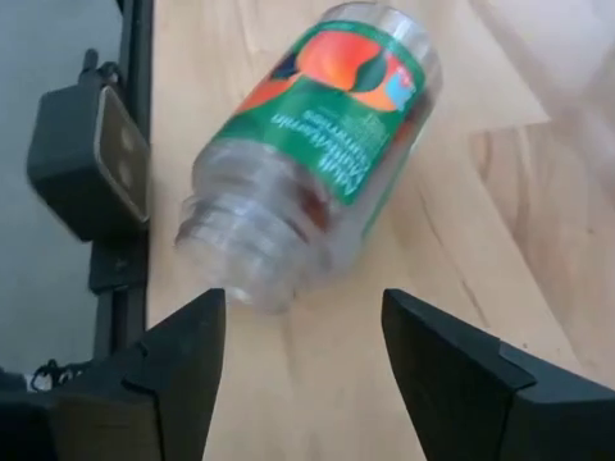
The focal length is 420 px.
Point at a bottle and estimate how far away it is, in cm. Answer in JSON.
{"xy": [300, 164], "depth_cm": 12.3}
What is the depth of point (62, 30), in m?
1.71
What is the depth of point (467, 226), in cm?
17.2
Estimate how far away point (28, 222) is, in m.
1.20
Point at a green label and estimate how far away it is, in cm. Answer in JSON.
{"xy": [326, 109], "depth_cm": 13.2}
